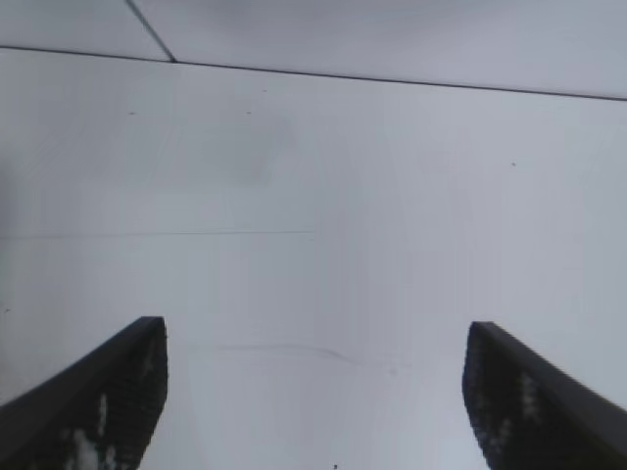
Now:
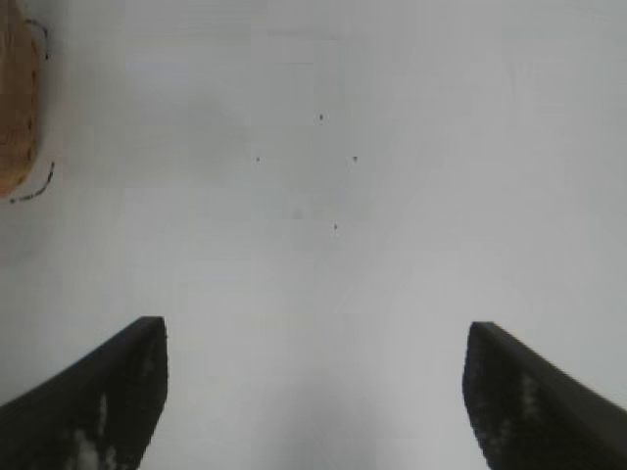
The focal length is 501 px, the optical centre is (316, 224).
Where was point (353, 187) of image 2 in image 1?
out of view
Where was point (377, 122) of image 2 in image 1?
out of view
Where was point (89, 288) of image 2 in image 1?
out of view
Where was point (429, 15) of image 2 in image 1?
hidden
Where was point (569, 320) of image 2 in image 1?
out of view
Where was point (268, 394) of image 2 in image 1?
out of view
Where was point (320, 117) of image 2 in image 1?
out of view
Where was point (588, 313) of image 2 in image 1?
out of view
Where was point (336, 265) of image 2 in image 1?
out of view
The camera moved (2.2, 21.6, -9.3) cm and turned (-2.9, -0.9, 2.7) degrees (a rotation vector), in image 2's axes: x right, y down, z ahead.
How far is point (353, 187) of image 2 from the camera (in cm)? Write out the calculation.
In image 1: out of view, so can't triangulate
Estimated depth ≈ 39.5 cm
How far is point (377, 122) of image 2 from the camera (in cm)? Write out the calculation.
In image 1: out of view, so can't triangulate
Estimated depth ≈ 39.5 cm
